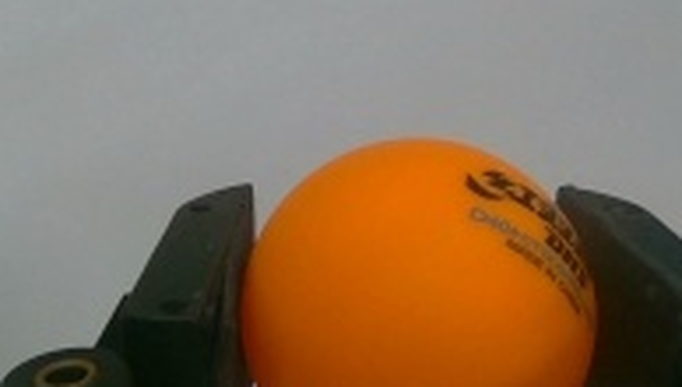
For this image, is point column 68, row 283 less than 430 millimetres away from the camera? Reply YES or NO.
YES

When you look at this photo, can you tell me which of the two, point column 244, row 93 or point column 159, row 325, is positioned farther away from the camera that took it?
point column 244, row 93

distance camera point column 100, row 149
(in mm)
268 millimetres

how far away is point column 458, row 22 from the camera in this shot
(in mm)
322 millimetres

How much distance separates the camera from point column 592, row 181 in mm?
293 millimetres

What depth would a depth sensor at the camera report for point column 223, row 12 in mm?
306 millimetres

